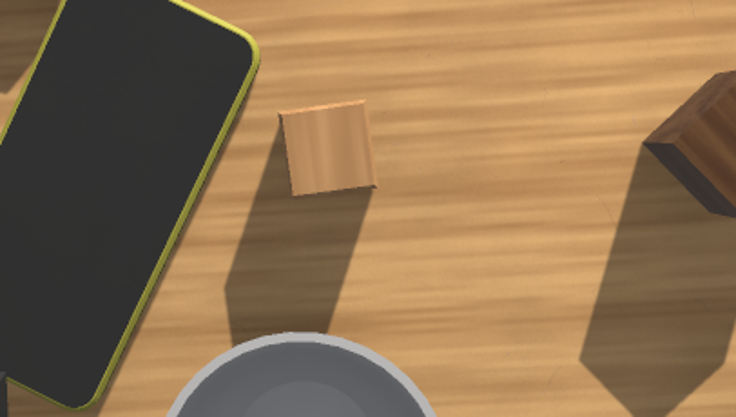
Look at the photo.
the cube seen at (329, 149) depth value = 12.9 inches.
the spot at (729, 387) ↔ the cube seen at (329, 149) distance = 6.3 inches.
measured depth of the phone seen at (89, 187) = 13.6 inches.
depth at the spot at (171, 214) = 13.7 inches.
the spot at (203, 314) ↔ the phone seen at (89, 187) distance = 2.3 inches.
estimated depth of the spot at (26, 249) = 13.6 inches.
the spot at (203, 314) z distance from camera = 14.1 inches.
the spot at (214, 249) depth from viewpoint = 14.0 inches.
